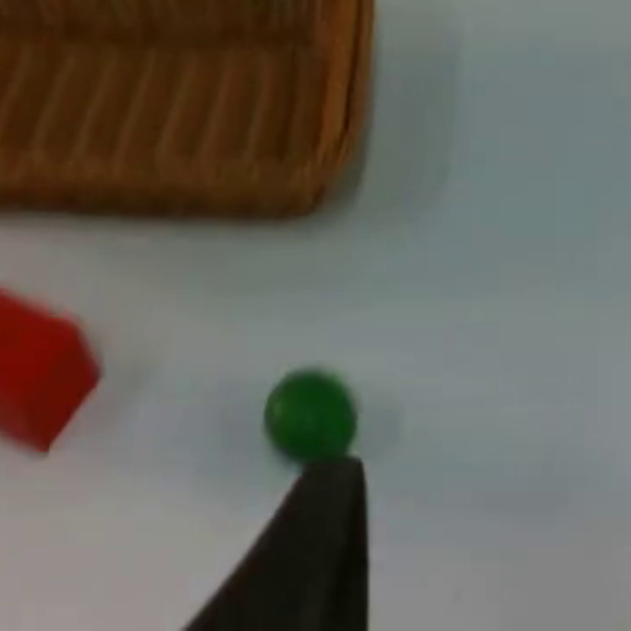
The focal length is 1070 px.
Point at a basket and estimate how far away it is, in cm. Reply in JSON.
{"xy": [116, 183], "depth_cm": 54.6}
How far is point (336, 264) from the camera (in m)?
0.583
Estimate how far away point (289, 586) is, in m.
0.085
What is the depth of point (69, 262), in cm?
58.9
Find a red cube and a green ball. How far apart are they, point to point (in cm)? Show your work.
Red cube: at (16, 366), depth ~ 48.8 cm
Green ball: at (311, 413), depth ~ 48.6 cm
Difference across the image ~ 13.5 cm
Depth difference = 48.8 - 48.6 = 0.2 cm
Distance = sqrt(difference across the image**2 + depth difference**2) = sqrt(13.5**2 + 0.2**2) = 13.5 cm
